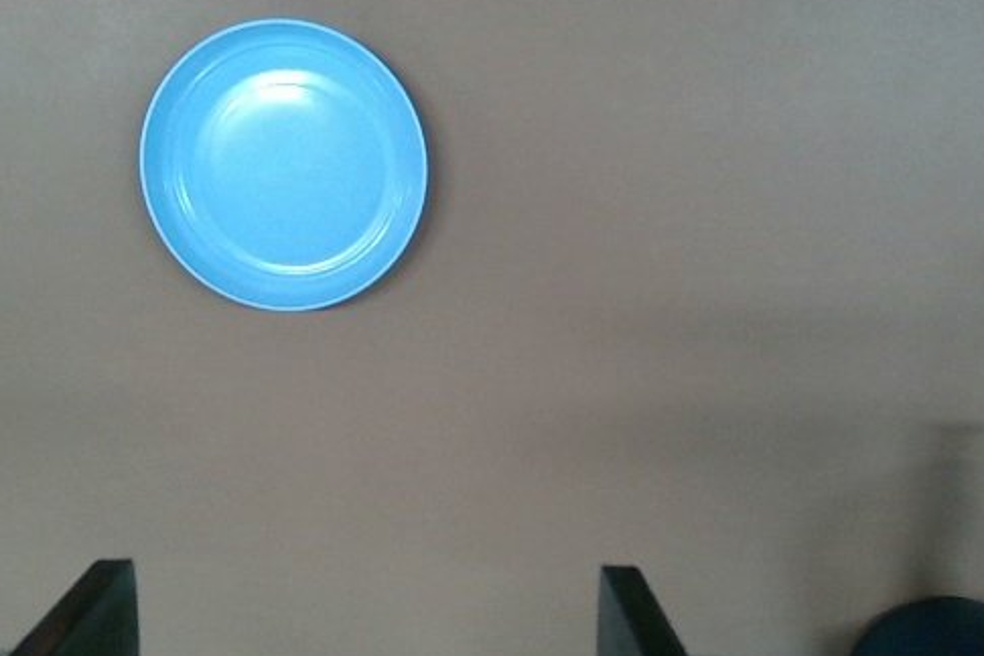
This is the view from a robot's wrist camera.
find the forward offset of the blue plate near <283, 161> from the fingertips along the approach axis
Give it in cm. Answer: About 40.9 cm.
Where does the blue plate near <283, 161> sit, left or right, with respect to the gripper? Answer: My answer: left.
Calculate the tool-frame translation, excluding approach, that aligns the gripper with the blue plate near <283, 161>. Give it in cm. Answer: You'd move 8.7 cm left and 11.0 cm up.
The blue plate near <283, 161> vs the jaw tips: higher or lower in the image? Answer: The blue plate near <283, 161> is higher in the image.
